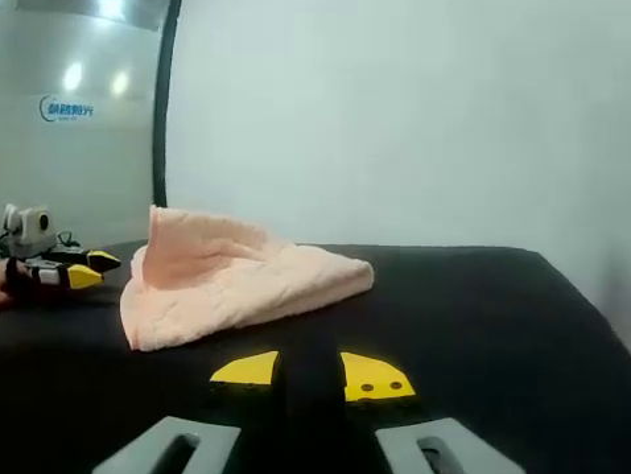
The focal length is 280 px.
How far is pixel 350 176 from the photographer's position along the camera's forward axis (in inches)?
24.56

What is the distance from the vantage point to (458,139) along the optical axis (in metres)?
0.482

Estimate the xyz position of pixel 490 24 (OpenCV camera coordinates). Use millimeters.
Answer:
(382, -455, 376)

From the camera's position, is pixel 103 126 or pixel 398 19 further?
pixel 103 126

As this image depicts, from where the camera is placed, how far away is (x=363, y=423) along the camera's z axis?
6.3 centimetres

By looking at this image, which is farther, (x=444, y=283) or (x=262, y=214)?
(x=262, y=214)

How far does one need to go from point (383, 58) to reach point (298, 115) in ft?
0.852

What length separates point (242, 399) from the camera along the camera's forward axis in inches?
2.82

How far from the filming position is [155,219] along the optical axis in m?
0.231

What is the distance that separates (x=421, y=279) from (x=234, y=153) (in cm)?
67.9

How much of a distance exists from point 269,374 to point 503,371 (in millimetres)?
143

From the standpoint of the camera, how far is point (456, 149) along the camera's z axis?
48.9 cm

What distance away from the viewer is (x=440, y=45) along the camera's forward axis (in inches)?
17.82

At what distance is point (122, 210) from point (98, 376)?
1029mm

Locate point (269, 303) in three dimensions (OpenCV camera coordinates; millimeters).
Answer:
(-41, 60, 244)

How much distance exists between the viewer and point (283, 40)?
647 mm

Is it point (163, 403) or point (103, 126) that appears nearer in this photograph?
point (163, 403)

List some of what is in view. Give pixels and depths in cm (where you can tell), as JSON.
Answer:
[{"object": "blue logo", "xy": [66, 110]}, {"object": "black table", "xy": [487, 320], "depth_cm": 20.0}, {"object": "glass wall", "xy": [38, 148]}]
